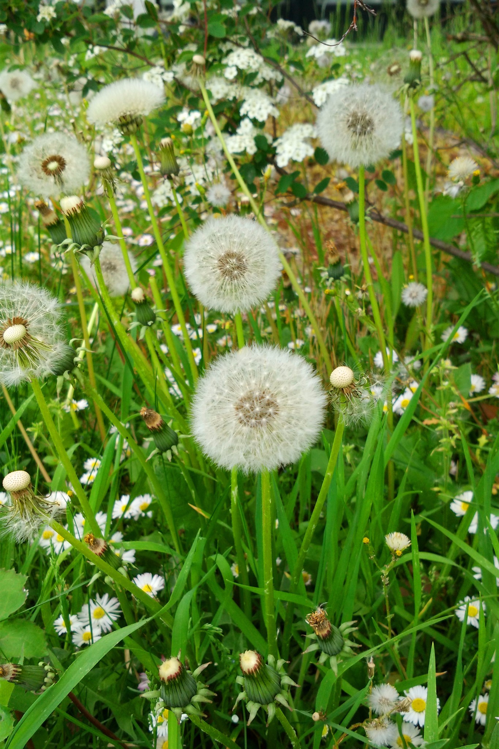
<question>How far away from the viewer does the white flower cluster seen at column 249, row 65 sit, in centimetres? Just the number.</question>
<answer>57.4</answer>
<question>If I drew a straight line from the dandelion seed seen at column 258, row 408 to the white flower cluster seen at column 249, row 65, how long would it be, in centimetres? Just the number.</question>
<answer>33.6</answer>
<question>Is the dandelion bud seen at column 263, row 684 less than 10 cm away from where the picture was taken? Answer yes or no.</question>
<answer>no</answer>
<question>What's the distance from my viewpoint to the dandelion seed seen at column 258, row 408, in centimetres? Just the number.</question>
<answer>32.2</answer>
<question>does the camera sit more than 80 cm from the spot at column 243, row 266
Answer yes or no.</question>
<answer>no</answer>
<question>Tell me the distance from the viewpoint to the spot at column 36, row 361. (Unit: centimetres) Just the number.</question>
<answer>34.5</answer>
